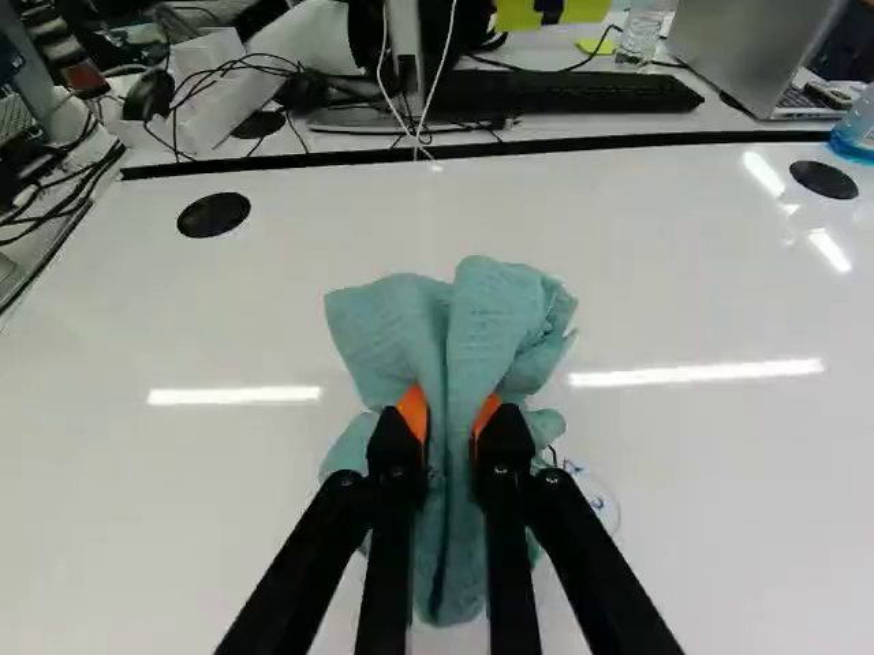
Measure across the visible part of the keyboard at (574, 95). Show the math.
True size ≈ 41.6 cm
Edge pixels: (435, 93), (702, 98)
Size in pixels = √((702 − 435)² + (98 − 93)²) = 267 px
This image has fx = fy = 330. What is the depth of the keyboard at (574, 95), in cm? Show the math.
Distance = focal length × true size / size in pixels = 330 × 41.6 / 267 = 51.4 cm
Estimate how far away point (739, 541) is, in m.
0.217
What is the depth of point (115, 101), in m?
0.632
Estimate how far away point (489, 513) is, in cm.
11.1
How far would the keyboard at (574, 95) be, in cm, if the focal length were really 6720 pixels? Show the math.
Distance = focal length × true size / size in pixels = 6720 × 41.6 / 267 = 1047.0 cm
